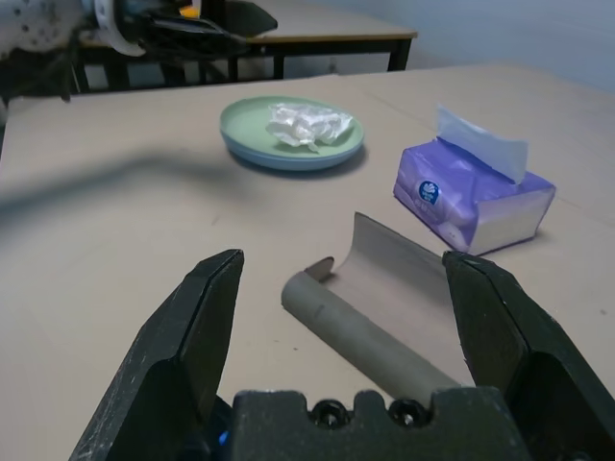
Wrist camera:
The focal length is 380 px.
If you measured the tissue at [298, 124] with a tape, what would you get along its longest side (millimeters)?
approximately 99 mm
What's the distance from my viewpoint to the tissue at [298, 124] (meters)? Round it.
approximately 0.47 m
